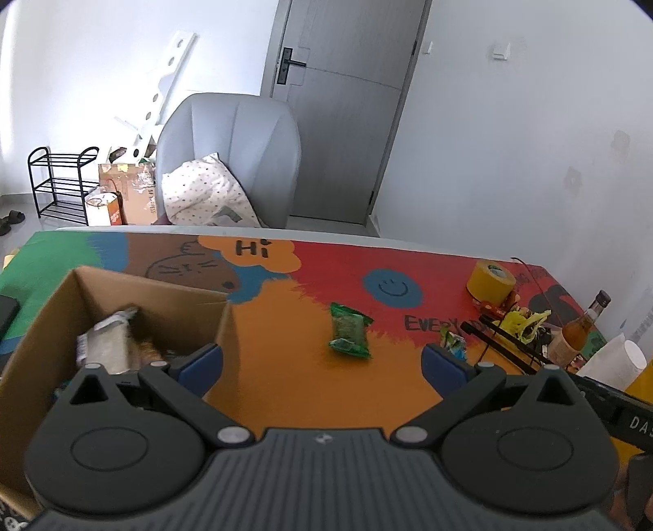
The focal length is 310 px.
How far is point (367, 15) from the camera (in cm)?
128.5
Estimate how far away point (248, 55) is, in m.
1.373
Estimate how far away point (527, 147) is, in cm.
77.0
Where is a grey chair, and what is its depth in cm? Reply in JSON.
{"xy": [232, 151], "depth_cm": 92.3}
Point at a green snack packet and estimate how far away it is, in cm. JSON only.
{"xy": [349, 330], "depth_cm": 32.4}
